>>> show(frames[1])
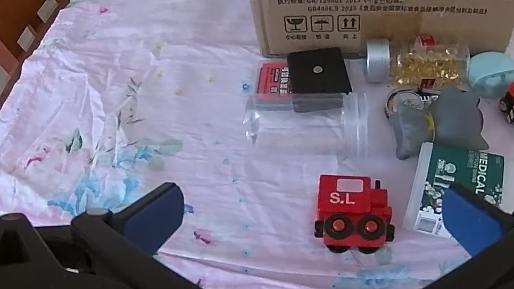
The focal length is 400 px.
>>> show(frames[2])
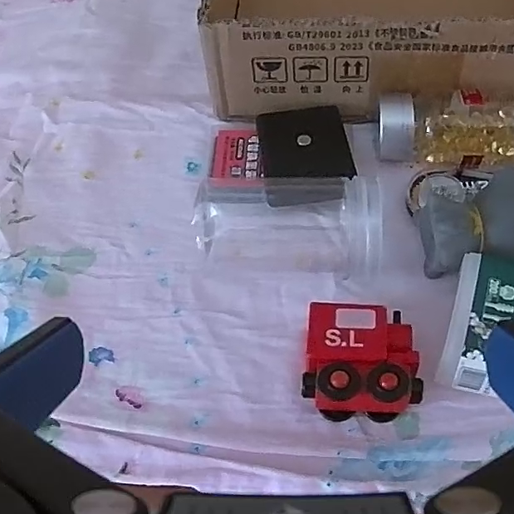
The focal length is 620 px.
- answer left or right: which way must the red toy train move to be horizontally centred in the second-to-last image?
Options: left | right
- left
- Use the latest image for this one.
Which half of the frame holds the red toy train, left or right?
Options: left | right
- right
